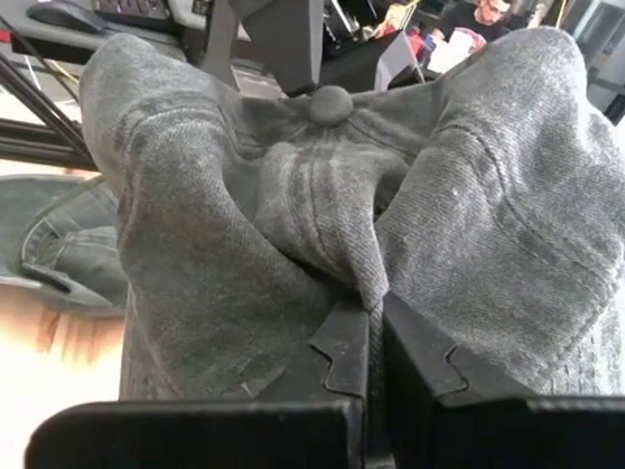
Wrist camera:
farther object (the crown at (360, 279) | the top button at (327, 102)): The top button.
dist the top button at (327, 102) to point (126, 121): 6.0 centimetres.
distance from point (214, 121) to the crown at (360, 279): 6.8 centimetres.
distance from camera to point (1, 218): 46.4 centimetres.
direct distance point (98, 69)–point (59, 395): 32.3 centimetres.
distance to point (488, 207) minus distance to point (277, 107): -3.2 centimetres.
